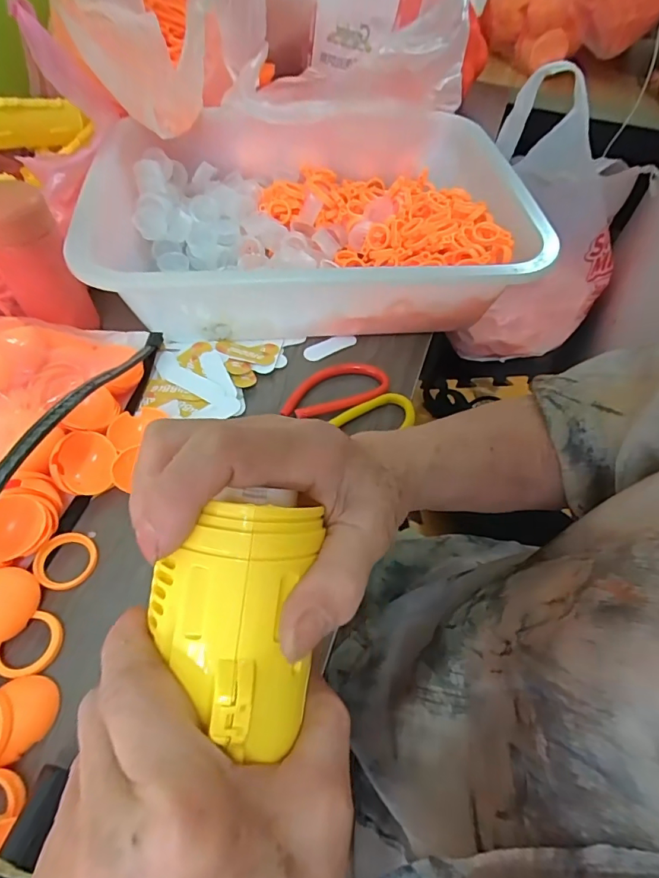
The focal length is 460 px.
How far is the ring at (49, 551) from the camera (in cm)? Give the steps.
Endpoints: (32, 561), (97, 561)
Real span ~ 4.0 cm
Span in the image = 97 - 32 = 65 px
Depth = focal length * real span / span in the image = 460 * 4.0 / 65 = 28.3 cm
